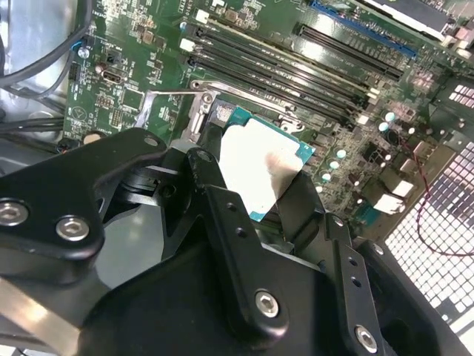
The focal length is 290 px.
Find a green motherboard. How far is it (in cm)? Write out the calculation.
Location: (358, 76)
Endpoints: (67, 108), (429, 108)
Apparent span = 429 - 67 = 362 px
Real span ≈ 31.0 cm
Distance from the camera = focal length × real span / apparent span = 290 × 31.0 / 362 = 24.8 cm
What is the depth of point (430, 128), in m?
0.25
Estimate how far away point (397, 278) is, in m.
0.10
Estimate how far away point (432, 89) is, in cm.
24.3
